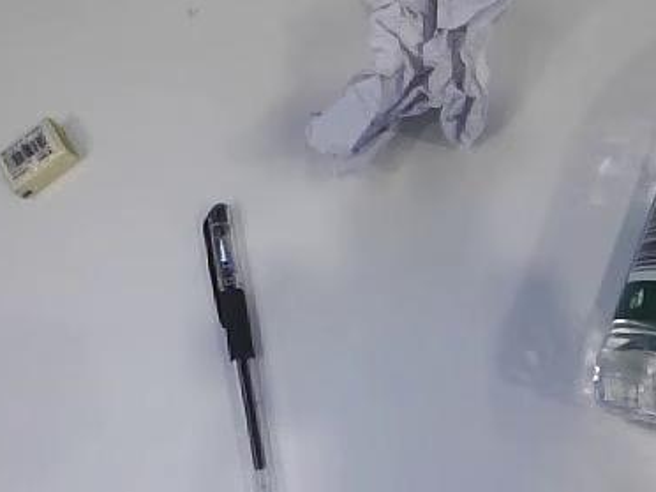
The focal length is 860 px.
Give me the width of the small eraser located at <32, 154>, please. Answer in mm.
Answer:
About 23 mm.
Which of the small eraser located at <32, 154> and the crumpled paper ball located at <418, 60> is the camera farther from?
Answer:
The small eraser.
What's the real length of the small eraser located at <32, 154>, longest dimension, in mm?
Answer:
About 33 mm.
Find the real distance, not the image one, between the crumpled paper ball located at <418, 60> and the small eraser located at <32, 154>. Answer in mm.
Answer:
About 184 mm.
